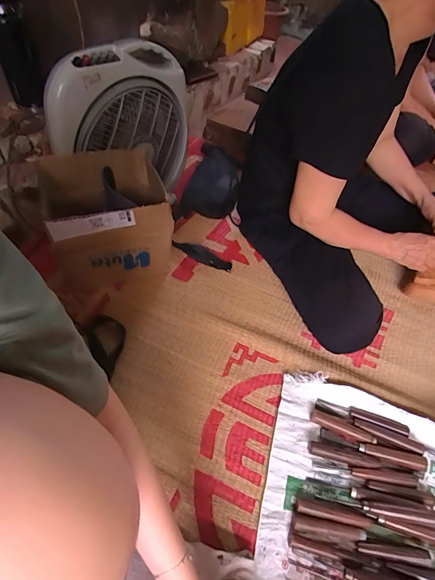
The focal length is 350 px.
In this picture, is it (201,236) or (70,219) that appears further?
(201,236)

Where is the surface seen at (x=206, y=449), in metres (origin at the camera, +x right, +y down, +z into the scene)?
(-0.018, 0.272, 0.602)

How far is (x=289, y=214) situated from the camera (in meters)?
0.73

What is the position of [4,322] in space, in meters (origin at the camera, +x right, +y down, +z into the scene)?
(-0.144, 0.022, 0.238)

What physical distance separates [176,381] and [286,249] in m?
0.38

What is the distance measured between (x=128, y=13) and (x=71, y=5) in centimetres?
39.5

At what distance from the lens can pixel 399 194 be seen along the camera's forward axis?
0.89 metres

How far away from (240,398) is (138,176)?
51.2cm

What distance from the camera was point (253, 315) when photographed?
2.596 ft

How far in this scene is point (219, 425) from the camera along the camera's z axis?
2.070 feet

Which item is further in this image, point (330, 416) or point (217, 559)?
point (330, 416)

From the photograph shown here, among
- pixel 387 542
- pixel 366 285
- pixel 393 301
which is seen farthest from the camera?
pixel 393 301

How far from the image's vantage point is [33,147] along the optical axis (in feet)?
2.96

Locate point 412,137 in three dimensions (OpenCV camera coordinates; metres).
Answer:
(0.614, -0.480, 1.112)

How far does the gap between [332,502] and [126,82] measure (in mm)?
850

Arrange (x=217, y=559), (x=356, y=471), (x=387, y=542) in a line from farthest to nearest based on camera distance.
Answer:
(x=356, y=471) → (x=387, y=542) → (x=217, y=559)

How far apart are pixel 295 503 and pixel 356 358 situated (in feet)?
1.05

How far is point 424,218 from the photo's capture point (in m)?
0.83

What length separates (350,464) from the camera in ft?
1.95

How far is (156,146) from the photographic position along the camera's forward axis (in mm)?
849

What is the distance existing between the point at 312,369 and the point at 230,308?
220mm

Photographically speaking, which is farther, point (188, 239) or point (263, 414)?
point (188, 239)

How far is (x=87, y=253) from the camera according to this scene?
2.373 ft
